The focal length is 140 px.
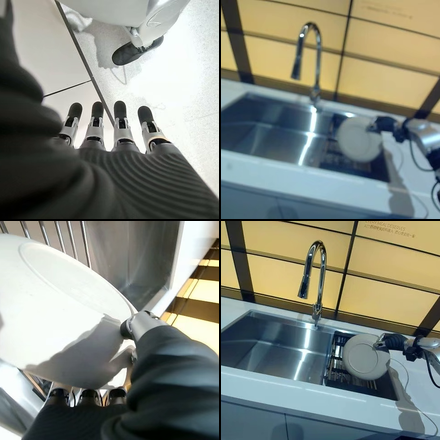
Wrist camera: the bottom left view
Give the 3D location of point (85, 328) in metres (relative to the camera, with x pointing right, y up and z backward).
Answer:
(-0.015, 0.001, -0.090)

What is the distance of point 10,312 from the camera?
2.84 inches

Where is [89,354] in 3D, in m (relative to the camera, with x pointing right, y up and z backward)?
(-0.013, -0.016, -0.089)

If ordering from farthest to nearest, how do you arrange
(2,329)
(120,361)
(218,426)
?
(120,361) → (2,329) → (218,426)

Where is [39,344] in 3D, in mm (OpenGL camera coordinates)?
(-39, -8, -76)

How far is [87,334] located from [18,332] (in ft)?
0.126

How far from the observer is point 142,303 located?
636 millimetres

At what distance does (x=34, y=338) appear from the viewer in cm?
7.5

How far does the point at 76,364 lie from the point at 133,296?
641 mm

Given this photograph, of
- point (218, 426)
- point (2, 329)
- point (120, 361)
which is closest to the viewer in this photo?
point (218, 426)

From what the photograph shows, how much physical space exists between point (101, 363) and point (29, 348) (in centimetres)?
4.5

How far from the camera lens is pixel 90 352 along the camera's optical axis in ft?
0.293

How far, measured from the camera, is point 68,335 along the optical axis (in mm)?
82

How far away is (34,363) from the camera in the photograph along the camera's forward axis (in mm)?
76

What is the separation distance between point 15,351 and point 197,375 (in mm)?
83

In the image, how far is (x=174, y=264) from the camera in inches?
24.11

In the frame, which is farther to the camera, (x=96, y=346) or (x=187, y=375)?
(x=96, y=346)

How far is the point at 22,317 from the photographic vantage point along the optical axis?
0.073 metres

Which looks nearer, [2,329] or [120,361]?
[2,329]

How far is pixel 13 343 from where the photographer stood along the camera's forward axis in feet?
0.237

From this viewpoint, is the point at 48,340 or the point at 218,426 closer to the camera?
the point at 218,426

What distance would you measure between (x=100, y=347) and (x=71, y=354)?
0.020 m
